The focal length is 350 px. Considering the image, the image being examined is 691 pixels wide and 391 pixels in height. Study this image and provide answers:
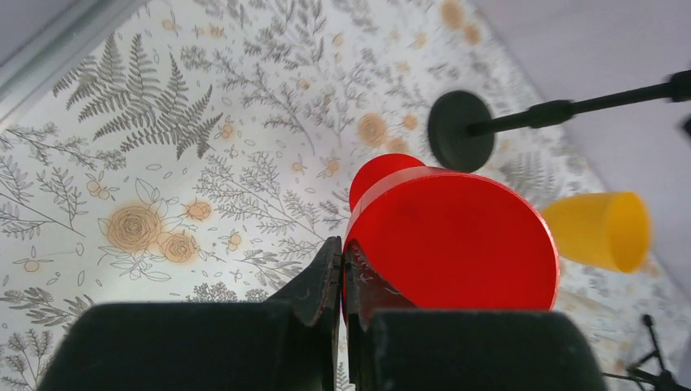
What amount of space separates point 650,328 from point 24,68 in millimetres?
981

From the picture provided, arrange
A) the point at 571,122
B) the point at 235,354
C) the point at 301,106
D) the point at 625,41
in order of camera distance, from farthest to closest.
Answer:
the point at 571,122, the point at 625,41, the point at 301,106, the point at 235,354

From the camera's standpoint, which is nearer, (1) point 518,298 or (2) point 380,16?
(1) point 518,298

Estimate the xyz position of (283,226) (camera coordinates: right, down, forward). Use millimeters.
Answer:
(-67, 28, 369)

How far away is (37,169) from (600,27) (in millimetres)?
591

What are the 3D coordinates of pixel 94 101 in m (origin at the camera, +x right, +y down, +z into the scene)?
(-0.218, -0.084, 0.298)

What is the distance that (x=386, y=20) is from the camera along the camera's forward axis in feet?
1.37

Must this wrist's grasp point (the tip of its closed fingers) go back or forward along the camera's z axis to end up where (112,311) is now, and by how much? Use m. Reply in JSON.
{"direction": "back", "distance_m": 0.115}

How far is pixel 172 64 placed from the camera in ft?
1.06

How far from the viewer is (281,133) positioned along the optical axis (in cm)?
36.7

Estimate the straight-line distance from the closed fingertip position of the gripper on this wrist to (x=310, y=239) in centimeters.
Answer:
23.7

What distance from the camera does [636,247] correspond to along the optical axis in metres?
0.37

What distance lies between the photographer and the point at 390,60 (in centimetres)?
42.2

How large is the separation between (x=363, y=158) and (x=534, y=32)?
0.953 feet

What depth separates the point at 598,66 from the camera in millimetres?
446

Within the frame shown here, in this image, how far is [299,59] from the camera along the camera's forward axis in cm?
37.4

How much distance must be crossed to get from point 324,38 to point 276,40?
5.5 cm

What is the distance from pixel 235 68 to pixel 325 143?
118 millimetres

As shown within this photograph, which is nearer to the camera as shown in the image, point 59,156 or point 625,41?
point 59,156

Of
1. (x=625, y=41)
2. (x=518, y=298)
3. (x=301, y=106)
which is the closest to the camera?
(x=518, y=298)

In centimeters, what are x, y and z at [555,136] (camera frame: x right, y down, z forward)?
(33.2, -10.0, 55.4)

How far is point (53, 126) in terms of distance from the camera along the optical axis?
286 millimetres

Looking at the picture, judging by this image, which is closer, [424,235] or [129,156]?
[424,235]

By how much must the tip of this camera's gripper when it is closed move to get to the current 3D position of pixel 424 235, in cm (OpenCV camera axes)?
(3.7, -0.2, 0.9)

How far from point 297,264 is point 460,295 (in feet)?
0.81

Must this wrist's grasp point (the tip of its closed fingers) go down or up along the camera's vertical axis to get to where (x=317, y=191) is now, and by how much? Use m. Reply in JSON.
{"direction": "up", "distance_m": 0.028}

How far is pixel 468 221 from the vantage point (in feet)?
0.50
